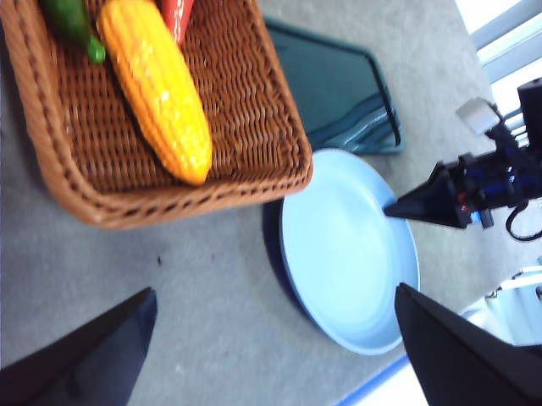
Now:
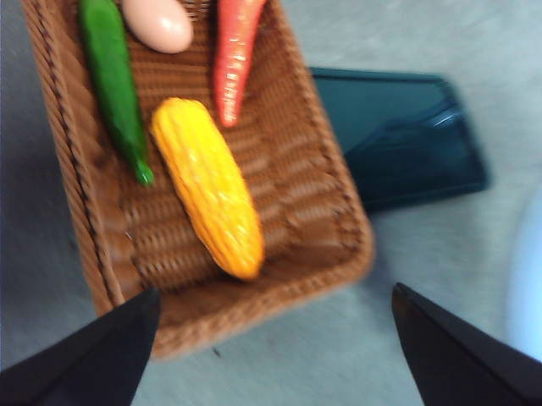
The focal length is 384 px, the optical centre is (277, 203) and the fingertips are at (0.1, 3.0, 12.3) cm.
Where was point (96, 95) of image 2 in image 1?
out of view
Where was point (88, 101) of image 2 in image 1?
out of view
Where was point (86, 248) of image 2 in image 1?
[34, 108]
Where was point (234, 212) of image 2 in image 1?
[187, 111]
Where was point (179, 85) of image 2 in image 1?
out of view
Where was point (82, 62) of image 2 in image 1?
out of view
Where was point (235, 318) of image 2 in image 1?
[190, 204]
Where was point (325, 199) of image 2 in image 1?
[271, 123]
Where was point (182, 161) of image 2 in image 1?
[133, 53]
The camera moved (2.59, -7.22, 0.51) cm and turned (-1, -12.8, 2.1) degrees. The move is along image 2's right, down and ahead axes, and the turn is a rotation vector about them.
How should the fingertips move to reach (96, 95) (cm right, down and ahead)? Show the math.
In image 1: out of view, so can't triangulate
Depth by eye ≈ 27.9 cm
Right of the camera = (x − centre x) × depth ÷ focal length = (96 − 277) × 27.9 ÷ 384 = -13.2 cm
Down from the camera = (y − centre y) × depth ÷ focal length = (95 − 203) × 27.9 ÷ 384 = -7.8 cm
From the fingertips = (right, down, depth) − fingertips = (-13.2, -7.8, 27.9) − (0.1, 3.0, 12.3) = (-13.3, -10.8, 15.6) cm
Between the fingers? no
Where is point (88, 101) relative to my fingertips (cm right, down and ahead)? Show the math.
In image 1: out of view, so can't triangulate
Depth by eye ≈ 26.7 cm
Right of the camera = (x − centre x) × depth ÷ focal length = (88 − 277) × 26.7 ÷ 384 = -13.1 cm
Down from the camera = (y − centre y) × depth ÷ focal length = (101 − 203) × 26.7 ÷ 384 = -7.1 cm
From the fingertips = (right, down, depth) − fingertips = (-13.1, -7.1, 26.7) − (0.1, 3.0, 12.3) = (-13.2, -10.1, 14.4) cm
Between the fingers? no
